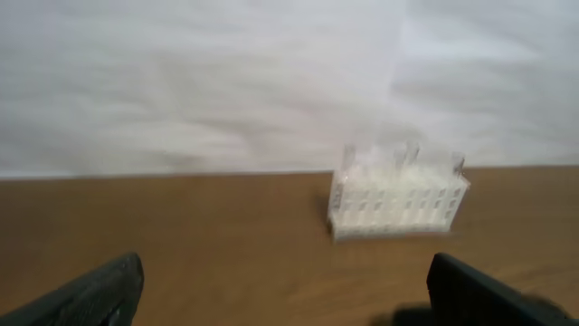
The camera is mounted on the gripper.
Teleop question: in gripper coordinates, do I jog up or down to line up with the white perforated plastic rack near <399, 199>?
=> down
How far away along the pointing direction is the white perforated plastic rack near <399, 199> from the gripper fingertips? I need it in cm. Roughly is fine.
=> 27 centimetres
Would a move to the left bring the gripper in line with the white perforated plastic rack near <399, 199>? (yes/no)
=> no
